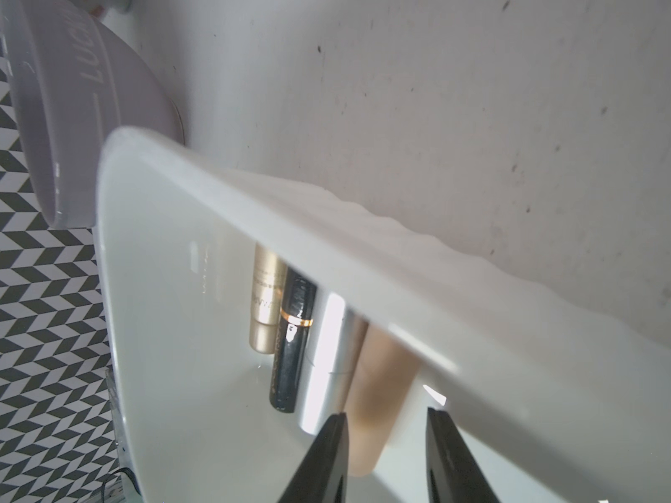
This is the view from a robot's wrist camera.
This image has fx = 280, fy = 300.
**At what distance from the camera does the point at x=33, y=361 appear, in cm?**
48

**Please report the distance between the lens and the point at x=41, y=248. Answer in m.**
0.44

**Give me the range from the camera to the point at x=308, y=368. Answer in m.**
0.11

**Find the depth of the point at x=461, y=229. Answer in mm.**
84

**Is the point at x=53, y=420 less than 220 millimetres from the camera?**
No.

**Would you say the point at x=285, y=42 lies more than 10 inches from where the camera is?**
No.

